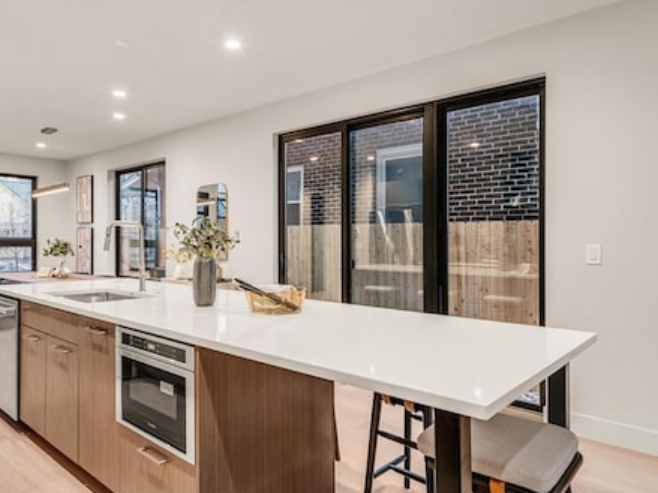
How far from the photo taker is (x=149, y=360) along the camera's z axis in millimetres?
1781

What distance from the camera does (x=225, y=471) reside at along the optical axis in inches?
65.3

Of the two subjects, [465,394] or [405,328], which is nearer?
[465,394]

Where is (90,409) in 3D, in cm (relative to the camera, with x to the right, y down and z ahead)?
(-110, 75, 215)

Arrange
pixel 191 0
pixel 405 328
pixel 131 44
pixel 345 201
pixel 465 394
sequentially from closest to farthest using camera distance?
pixel 465 394 → pixel 405 328 → pixel 191 0 → pixel 131 44 → pixel 345 201

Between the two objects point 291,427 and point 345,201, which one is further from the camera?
point 345,201

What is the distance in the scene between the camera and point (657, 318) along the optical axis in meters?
2.80

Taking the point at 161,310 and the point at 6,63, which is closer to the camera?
the point at 161,310

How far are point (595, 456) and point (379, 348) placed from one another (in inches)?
81.2

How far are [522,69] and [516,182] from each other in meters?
0.74

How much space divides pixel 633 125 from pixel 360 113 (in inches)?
79.2

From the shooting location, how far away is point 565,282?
3.09 m

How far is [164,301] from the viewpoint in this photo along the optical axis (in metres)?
2.44

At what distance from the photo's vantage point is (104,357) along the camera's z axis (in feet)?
6.65

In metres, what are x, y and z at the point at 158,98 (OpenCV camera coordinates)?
(-1.69, -1.47, 4.55)

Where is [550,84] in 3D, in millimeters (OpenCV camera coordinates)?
(1404, -1035, 3119)

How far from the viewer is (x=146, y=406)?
6.01ft

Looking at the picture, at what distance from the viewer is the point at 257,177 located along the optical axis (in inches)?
195

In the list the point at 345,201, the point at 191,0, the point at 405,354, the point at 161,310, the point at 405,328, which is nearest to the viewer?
the point at 405,354

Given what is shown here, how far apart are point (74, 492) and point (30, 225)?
6948mm

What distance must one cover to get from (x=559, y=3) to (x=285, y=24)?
5.38ft

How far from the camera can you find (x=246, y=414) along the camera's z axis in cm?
173

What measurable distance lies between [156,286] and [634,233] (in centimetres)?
297
